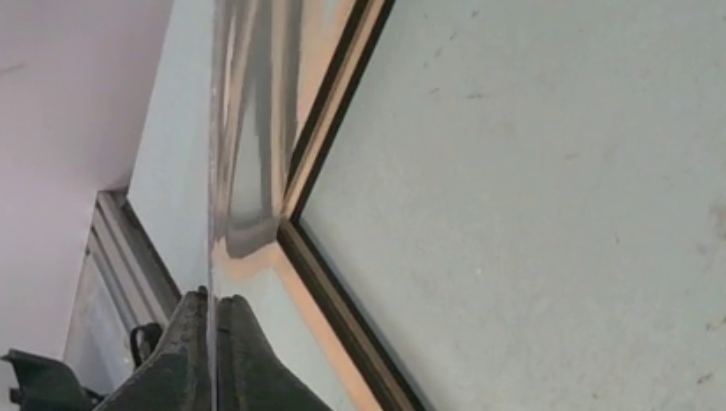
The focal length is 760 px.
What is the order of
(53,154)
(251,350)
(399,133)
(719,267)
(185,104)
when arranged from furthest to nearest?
1. (53,154)
2. (185,104)
3. (399,133)
4. (719,267)
5. (251,350)

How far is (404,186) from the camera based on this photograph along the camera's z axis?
391 mm

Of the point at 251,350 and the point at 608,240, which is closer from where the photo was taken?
the point at 251,350

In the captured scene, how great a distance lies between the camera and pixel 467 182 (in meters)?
0.356

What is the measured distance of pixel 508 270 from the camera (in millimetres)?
335

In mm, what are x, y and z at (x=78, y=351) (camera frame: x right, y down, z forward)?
(-322, 166, 818)

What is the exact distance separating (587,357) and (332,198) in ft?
0.591

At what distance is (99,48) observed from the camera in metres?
0.703

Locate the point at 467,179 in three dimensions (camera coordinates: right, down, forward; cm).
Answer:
(4.5, -1.2, 35.6)

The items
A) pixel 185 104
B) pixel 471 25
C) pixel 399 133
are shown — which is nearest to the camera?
pixel 471 25

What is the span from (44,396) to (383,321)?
250 millimetres

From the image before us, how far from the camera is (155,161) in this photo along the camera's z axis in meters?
0.655

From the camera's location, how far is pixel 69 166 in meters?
0.751

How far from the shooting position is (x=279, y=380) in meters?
0.098

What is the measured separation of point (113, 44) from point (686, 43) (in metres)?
0.561

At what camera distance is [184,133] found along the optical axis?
612 millimetres

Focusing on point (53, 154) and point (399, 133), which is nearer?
point (399, 133)

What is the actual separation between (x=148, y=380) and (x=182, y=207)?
0.524m

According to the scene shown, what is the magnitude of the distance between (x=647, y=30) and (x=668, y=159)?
47 millimetres

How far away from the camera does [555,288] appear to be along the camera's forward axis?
316 millimetres

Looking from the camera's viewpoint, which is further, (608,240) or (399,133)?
(399,133)

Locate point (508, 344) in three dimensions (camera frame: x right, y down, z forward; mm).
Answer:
(59, 58, 332)

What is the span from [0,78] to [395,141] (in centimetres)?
45.4
